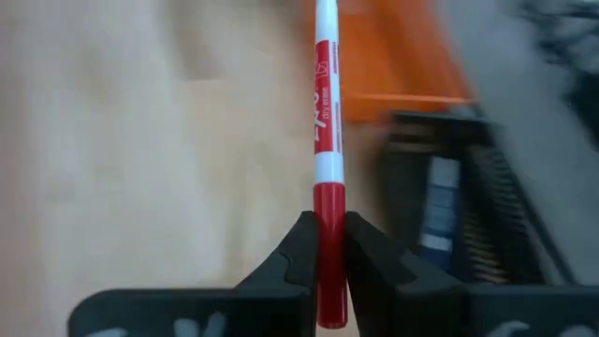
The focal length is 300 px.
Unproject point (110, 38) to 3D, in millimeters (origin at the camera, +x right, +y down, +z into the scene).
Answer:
(-142, -98, 225)

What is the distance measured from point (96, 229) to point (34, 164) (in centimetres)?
5.5

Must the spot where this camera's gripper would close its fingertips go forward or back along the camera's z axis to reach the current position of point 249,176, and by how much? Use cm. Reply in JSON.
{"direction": "forward", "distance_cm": 11.3}

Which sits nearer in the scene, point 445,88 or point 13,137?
point 13,137

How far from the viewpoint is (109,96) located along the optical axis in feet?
0.69

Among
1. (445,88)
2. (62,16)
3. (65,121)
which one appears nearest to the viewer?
(65,121)

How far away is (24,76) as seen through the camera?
0.644ft

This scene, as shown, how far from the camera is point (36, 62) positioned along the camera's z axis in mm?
202

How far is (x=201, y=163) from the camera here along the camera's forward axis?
8.42 inches

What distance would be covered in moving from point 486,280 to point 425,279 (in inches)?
9.29

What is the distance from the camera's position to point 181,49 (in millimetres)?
242

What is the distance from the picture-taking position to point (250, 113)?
241mm

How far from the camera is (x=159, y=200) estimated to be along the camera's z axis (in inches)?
7.72

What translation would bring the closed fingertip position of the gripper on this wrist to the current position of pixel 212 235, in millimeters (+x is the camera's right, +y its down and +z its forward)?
(-68, 24, 90)

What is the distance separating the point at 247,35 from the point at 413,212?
210mm

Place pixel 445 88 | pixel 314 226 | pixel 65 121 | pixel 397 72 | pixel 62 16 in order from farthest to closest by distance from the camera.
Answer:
1. pixel 397 72
2. pixel 445 88
3. pixel 62 16
4. pixel 65 121
5. pixel 314 226

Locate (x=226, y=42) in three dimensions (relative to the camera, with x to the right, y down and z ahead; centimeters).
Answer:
(-6.3, -10.9, 25.8)

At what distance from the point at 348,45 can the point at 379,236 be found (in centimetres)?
26.0

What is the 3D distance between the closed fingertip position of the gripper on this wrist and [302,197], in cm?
12.1

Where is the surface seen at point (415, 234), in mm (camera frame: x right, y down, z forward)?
(92, 52, 244)

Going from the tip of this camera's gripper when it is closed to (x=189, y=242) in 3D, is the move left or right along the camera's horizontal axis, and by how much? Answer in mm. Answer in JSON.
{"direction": "left", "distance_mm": 81}

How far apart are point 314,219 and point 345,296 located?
0.03 metres

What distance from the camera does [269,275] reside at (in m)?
0.06

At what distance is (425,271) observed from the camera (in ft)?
0.21

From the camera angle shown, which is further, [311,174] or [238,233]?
[311,174]

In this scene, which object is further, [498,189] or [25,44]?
[498,189]

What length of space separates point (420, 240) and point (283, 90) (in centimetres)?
16.7
